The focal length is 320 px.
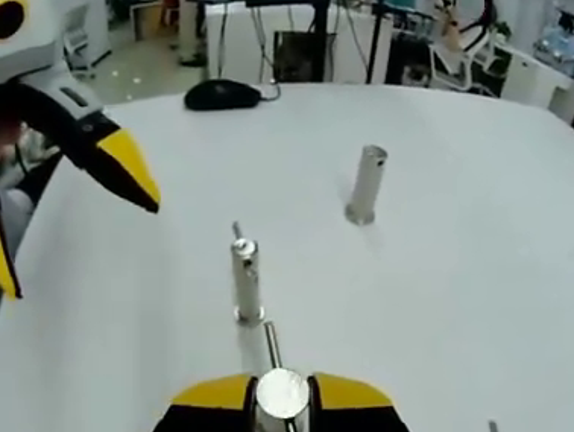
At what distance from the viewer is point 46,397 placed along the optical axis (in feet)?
0.435

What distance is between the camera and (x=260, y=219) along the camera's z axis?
0.265 meters

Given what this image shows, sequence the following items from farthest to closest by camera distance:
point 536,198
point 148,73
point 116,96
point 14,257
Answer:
point 148,73
point 116,96
point 536,198
point 14,257

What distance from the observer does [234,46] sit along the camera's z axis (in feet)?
5.893

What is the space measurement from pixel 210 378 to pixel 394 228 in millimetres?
187

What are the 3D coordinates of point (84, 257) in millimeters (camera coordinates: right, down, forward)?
(-162, 32, 221)

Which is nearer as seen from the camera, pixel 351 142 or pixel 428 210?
pixel 428 210

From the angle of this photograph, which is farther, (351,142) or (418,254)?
(351,142)

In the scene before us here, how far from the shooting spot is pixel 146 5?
375.3cm

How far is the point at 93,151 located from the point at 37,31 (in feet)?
0.292

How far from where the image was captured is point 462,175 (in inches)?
13.51

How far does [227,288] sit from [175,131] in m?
0.251

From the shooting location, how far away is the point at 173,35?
402.2cm

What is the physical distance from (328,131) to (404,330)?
0.891 feet

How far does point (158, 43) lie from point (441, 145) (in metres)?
5.080

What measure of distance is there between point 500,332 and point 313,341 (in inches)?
5.60

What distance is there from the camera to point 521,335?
0.185 metres

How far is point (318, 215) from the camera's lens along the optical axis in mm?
272

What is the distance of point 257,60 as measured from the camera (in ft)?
6.035

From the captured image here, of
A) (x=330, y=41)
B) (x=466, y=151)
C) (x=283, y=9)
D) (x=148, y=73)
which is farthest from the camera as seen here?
(x=148, y=73)

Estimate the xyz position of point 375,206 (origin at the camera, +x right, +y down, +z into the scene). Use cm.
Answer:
(8.1, -1.0, 28.6)

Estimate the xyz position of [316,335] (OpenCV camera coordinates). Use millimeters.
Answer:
(19, 73, 188)

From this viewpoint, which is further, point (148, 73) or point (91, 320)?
point (148, 73)
